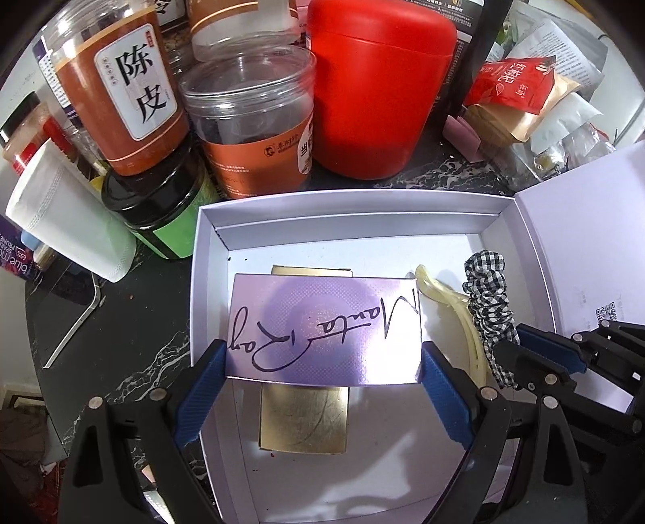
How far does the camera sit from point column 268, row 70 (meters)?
0.096 metres.

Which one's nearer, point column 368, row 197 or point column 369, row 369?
Point column 369, row 369.

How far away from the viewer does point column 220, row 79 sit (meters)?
0.091 metres.

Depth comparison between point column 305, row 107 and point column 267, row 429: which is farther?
Point column 305, row 107.

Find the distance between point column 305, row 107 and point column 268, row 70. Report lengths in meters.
0.035 metres.

